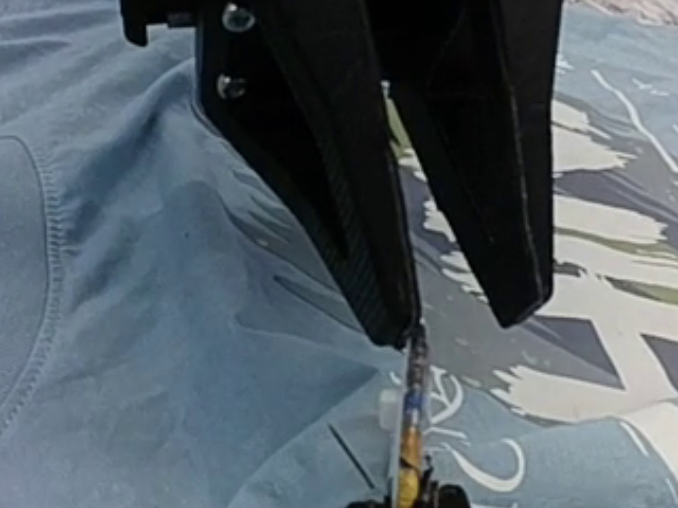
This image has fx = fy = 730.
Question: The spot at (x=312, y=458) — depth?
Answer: 16.8 cm

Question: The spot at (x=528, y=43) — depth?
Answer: 11.5 cm

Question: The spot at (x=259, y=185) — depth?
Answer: 24.4 cm

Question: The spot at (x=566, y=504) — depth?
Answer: 16.0 cm

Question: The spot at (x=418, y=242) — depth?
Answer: 23.8 cm

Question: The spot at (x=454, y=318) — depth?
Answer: 21.6 cm

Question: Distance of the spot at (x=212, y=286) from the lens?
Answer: 20.6 cm

